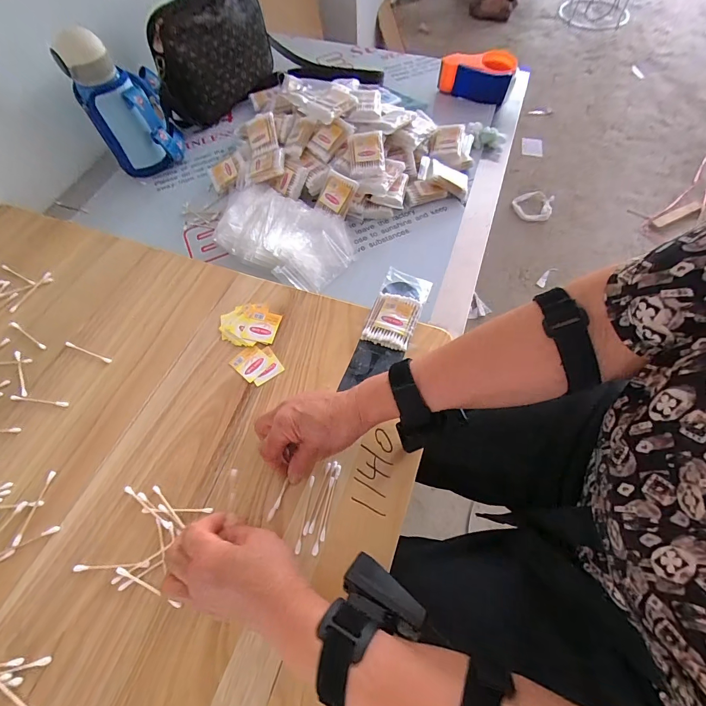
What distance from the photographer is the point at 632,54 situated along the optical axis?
1838mm

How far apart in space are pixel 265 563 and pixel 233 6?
95.7 centimetres

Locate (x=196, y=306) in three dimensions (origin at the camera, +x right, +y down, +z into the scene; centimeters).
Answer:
(-21.9, -6.6, 49.5)

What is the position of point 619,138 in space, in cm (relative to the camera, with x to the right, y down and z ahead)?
(110.5, -88.9, 146.9)

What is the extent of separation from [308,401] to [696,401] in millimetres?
277

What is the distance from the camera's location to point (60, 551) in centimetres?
34.9

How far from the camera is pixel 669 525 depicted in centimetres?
19.6

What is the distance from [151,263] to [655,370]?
0.588m

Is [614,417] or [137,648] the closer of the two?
[614,417]

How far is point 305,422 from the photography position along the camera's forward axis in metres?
0.333

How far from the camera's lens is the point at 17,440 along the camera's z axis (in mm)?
404

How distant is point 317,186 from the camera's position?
2.029 feet

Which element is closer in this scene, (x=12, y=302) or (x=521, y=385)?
(x=521, y=385)

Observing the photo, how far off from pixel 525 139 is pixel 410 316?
1424 millimetres

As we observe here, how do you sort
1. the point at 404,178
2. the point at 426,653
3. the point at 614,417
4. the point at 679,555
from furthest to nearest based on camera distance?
the point at 404,178 > the point at 614,417 > the point at 426,653 > the point at 679,555

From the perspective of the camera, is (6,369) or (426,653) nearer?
(426,653)

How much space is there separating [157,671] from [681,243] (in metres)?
0.506

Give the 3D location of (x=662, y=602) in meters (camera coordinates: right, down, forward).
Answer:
(0.161, 0.129, 0.184)

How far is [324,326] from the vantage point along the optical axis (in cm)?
47.6

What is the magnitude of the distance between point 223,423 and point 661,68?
250.6 centimetres

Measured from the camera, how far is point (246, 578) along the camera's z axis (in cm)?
26.8

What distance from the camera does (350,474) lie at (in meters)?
0.379

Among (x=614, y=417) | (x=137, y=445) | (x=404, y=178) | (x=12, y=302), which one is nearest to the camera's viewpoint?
(x=614, y=417)
